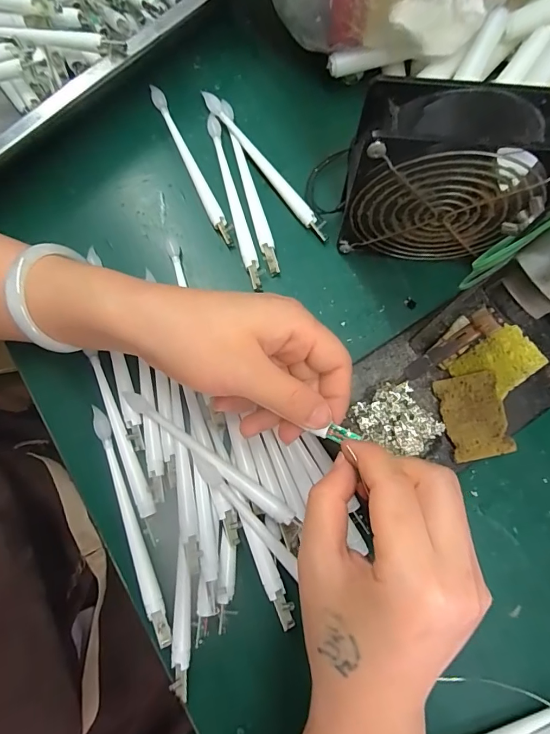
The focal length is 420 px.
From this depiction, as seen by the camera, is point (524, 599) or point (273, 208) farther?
point (273, 208)

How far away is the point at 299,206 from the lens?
32.6 centimetres

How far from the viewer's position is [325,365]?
22.6 cm

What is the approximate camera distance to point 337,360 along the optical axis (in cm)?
22.4

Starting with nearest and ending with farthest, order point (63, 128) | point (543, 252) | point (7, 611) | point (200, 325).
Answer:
point (543, 252) < point (200, 325) < point (7, 611) < point (63, 128)

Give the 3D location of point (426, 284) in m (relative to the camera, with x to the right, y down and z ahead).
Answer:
(0.114, -0.062, 0.316)

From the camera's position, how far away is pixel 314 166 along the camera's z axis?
1.116 ft

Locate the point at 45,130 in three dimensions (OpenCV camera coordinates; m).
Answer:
(-0.185, -0.191, 0.339)

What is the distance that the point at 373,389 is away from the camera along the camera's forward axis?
296mm

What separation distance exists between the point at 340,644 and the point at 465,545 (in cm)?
6.6

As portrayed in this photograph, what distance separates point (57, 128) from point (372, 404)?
33.8cm

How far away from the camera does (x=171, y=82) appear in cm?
36.0

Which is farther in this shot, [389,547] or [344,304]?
[344,304]

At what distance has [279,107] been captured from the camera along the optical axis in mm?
357

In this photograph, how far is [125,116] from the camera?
35.4 cm

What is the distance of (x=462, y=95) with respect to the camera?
220 millimetres

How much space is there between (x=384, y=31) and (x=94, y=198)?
0.249 meters

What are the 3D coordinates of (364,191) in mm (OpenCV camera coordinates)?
(53, -105, 250)

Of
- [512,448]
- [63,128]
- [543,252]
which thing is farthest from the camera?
[63,128]

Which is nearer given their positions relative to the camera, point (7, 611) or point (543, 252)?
point (543, 252)

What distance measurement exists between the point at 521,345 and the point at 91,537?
37.6 centimetres

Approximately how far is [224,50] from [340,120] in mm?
124

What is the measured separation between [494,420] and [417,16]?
27.4 centimetres
